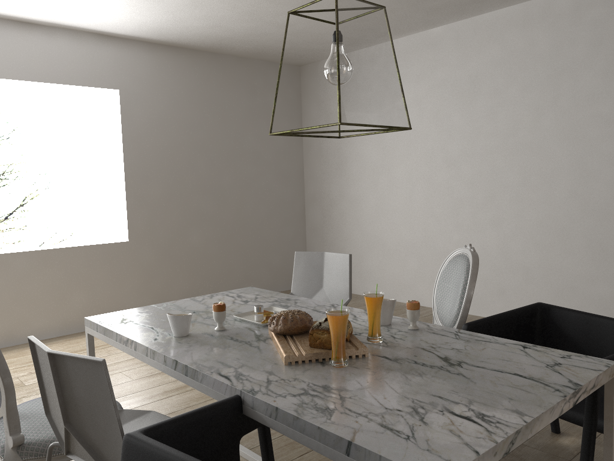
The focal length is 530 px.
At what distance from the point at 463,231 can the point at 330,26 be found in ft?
6.51

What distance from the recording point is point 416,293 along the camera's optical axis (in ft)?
15.7

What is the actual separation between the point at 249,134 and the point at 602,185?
3.15 metres

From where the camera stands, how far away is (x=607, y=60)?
3.47 m

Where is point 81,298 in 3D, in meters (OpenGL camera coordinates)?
(-1.81, -0.54, -4.27)

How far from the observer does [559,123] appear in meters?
3.73

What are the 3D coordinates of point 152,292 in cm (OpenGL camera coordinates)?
(-136, -55, -467)

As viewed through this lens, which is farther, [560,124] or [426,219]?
[426,219]

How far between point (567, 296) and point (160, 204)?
3345 mm

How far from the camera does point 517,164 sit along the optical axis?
13.1 ft

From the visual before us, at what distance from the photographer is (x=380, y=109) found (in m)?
1.51

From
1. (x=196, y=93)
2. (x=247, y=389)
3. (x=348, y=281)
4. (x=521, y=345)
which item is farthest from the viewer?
(x=196, y=93)

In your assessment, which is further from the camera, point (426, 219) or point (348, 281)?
point (426, 219)

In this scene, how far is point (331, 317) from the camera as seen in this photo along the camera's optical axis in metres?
1.52

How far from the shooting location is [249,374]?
1.51m

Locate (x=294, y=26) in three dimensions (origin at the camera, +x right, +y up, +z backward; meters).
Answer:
(-0.10, 1.63, -4.24)

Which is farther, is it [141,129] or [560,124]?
[141,129]

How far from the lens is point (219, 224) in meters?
5.10

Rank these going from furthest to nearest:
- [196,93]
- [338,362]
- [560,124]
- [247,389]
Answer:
[196,93]
[560,124]
[338,362]
[247,389]

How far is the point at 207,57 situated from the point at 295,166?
4.71 feet

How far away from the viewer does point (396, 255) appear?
4.92 m

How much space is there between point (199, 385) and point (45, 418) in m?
0.58

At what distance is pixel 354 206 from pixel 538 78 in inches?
81.3
